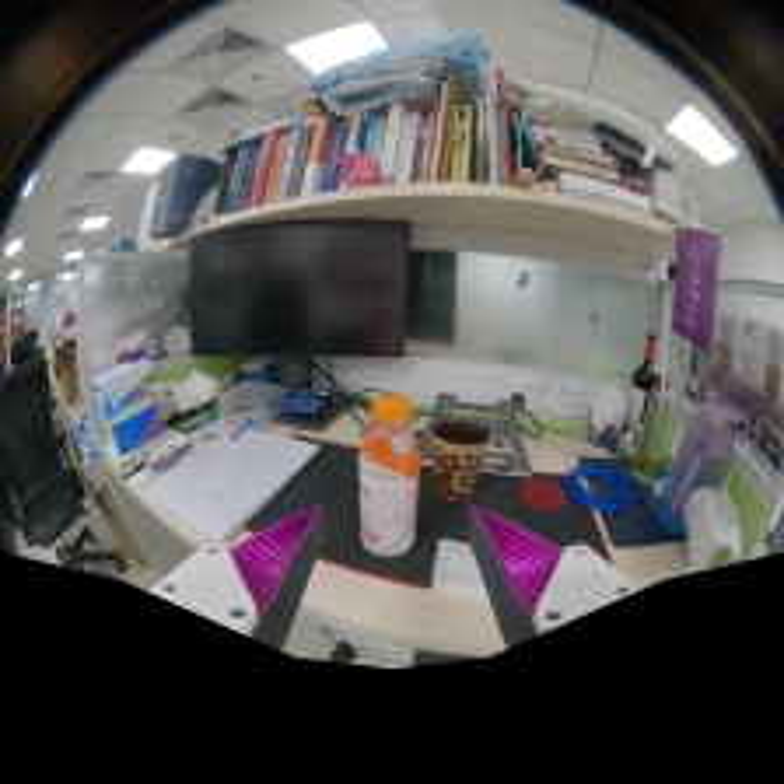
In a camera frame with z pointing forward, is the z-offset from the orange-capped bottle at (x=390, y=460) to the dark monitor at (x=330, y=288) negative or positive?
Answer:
positive
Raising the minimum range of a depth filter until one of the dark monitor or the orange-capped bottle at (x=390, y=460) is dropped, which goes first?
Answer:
the orange-capped bottle
